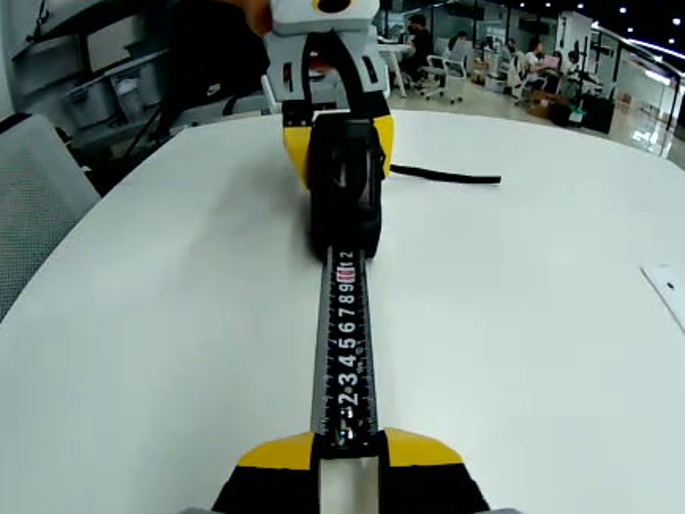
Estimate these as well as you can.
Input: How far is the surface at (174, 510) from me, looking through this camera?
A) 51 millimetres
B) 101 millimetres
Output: B
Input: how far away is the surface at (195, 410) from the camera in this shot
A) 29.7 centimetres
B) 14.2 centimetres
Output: B
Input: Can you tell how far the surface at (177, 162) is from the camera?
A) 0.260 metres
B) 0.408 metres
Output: B
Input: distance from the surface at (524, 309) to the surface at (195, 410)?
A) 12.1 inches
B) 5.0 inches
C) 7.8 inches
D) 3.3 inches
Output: C
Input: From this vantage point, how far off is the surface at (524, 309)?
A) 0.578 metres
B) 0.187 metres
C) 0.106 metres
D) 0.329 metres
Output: B
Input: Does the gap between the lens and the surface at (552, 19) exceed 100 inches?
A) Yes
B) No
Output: A
